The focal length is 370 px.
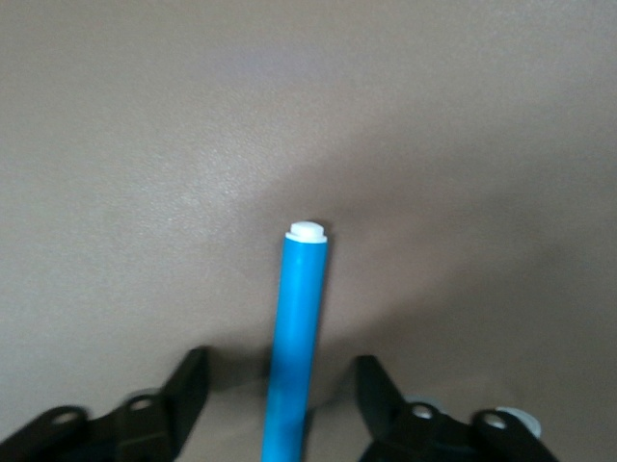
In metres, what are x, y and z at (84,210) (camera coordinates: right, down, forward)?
(-0.092, -0.009, 0.151)

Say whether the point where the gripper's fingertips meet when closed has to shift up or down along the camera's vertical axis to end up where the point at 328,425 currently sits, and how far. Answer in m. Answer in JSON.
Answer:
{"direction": "down", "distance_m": 0.020}

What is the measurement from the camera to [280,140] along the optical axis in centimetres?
14.2

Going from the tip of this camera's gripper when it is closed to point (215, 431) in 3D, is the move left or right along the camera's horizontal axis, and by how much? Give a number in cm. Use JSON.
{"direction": "left", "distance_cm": 3.0}

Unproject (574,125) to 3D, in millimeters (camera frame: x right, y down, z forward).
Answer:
(95, -39, 133)

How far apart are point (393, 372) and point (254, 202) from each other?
0.087m

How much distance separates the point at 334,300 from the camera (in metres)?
0.146

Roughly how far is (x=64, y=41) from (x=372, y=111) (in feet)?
0.403

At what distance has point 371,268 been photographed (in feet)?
0.472

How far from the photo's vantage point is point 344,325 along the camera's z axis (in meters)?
0.147

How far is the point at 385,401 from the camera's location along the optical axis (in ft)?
0.383

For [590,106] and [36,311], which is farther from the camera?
[36,311]

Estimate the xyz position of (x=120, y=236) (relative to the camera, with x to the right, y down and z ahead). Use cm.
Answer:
(-7.8, 0.2, 15.1)

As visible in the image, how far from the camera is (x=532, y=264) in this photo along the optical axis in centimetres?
13.9

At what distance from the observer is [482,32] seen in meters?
0.132

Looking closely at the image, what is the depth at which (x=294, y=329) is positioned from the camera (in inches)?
5.38

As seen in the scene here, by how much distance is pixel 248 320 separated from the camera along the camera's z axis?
150 millimetres

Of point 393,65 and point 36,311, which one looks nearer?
point 393,65

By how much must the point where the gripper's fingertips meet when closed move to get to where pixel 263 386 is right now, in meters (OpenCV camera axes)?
(-0.009, 0.004, -0.011)

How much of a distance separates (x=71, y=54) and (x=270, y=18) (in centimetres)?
7.9

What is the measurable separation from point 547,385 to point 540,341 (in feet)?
0.060

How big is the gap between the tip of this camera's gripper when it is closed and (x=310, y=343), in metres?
0.032

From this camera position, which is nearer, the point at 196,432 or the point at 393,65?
the point at 393,65

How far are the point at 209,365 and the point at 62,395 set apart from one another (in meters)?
0.068

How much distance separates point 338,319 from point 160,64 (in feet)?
0.396
